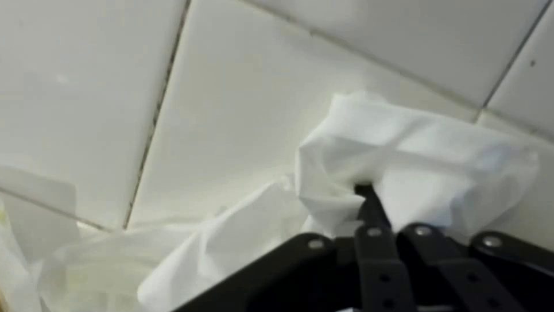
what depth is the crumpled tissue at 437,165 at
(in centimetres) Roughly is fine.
15

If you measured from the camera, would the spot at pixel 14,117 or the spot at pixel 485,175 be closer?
spot at pixel 485,175

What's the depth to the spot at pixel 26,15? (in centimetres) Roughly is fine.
16

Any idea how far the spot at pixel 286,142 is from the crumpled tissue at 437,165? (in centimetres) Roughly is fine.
6

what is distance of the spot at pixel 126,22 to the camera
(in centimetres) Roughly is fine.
15

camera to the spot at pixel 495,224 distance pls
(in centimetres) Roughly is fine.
17

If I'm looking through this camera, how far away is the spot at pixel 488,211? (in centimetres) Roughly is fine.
16

